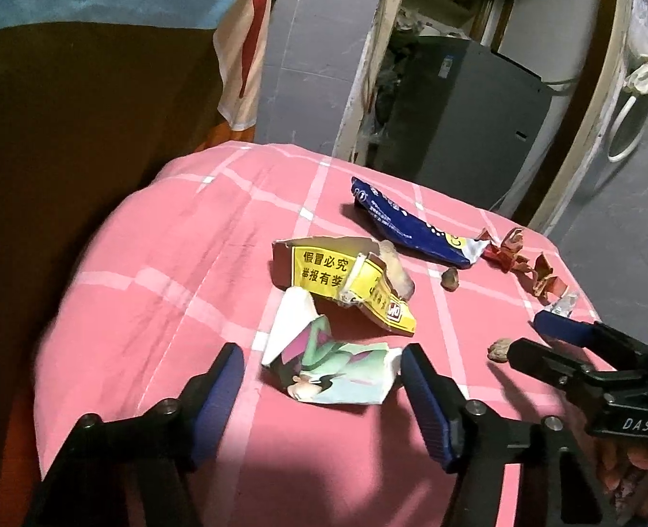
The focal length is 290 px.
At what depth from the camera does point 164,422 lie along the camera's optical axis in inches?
2.49

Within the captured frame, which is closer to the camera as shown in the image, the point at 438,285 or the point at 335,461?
the point at 335,461

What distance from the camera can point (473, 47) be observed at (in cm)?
70.4

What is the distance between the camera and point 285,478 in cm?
8.5

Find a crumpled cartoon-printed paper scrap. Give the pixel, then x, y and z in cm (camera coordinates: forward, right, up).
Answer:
[337,371], at (11.3, 0.6, -4.4)

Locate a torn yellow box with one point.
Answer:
[347,281]

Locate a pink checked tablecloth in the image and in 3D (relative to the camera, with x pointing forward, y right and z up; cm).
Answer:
[165,285], at (11.5, -6.9, -0.9)

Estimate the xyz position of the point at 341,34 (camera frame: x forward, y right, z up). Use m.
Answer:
(0.467, 0.038, 0.471)

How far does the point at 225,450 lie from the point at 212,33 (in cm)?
33.8

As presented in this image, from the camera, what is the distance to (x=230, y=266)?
0.141m

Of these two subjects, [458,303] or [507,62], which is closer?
[458,303]

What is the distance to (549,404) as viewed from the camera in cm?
13.5

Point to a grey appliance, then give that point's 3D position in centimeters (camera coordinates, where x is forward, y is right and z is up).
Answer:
(471, 109), at (87.0, 54.1, 57.0)

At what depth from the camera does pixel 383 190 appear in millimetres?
282

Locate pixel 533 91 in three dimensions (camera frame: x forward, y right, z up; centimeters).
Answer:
(80.2, 84.2, 69.9)

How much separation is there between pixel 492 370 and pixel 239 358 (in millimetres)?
148

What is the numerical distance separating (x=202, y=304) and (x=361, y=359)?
0.239 ft

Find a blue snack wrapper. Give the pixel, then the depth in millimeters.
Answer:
[414,233], 228 millimeters

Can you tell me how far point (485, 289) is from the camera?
22.1cm

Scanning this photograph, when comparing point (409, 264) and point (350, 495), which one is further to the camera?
point (409, 264)

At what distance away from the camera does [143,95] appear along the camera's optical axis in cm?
15.3

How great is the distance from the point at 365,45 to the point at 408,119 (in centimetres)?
75.5
